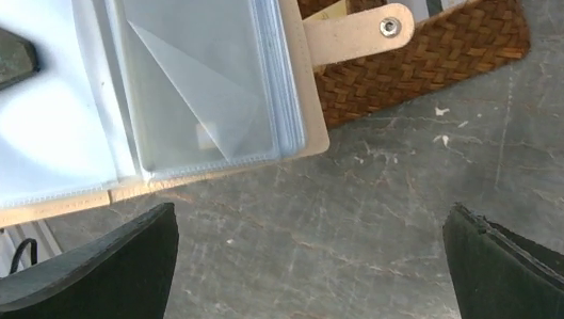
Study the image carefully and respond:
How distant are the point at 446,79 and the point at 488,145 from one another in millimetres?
62

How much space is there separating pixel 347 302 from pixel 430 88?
178 millimetres

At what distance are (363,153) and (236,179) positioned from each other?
14.5 centimetres

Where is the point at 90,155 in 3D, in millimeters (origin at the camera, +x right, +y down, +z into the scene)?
(-78, -2, 195)

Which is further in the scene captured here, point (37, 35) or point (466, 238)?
point (37, 35)

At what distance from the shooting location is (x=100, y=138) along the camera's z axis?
0.637 feet

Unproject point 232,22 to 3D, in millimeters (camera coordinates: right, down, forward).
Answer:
(-20, -58, 196)

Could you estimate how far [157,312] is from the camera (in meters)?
0.13

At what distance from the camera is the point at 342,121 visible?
1.319 ft

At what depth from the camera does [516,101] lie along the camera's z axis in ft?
1.04

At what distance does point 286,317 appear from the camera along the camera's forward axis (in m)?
0.37

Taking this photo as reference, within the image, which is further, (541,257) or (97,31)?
(97,31)

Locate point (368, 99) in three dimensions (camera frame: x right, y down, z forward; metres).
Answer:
(0.071, -0.048, 0.371)

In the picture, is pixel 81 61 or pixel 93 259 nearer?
pixel 93 259

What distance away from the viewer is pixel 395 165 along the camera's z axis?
0.36 m

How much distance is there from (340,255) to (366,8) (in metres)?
0.20

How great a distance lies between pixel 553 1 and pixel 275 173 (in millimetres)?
270

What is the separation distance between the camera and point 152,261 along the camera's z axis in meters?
0.13

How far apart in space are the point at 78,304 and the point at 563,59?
1.104 feet

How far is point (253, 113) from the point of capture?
0.20 meters

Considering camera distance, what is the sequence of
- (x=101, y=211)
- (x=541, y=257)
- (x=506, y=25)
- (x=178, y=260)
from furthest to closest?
(x=101, y=211), (x=178, y=260), (x=506, y=25), (x=541, y=257)

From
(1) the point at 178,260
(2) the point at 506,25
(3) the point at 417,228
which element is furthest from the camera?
(1) the point at 178,260

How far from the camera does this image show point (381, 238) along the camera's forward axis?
1.136 ft
